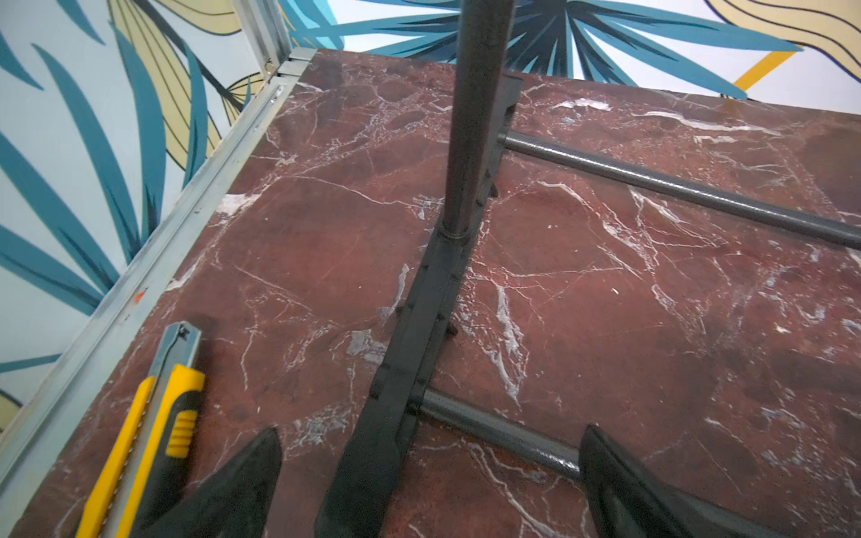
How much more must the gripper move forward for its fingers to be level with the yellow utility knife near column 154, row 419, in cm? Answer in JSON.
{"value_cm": 4}

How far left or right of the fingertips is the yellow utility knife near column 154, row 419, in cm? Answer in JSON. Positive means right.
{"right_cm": -13}

